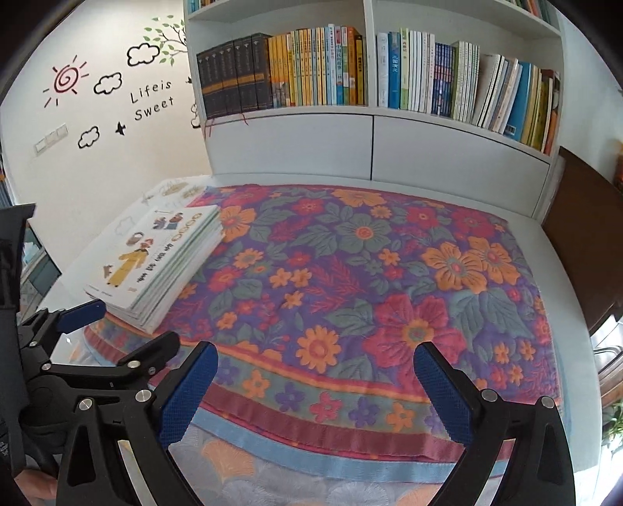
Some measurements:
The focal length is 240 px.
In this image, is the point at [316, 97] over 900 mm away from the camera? No.
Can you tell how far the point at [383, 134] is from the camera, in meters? 0.472 m.
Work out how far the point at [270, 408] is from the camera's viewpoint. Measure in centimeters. 20.4 cm.
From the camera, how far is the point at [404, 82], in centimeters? 39.2 cm.
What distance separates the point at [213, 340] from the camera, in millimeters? 261 mm.
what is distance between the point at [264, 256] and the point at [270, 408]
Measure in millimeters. 226 mm.
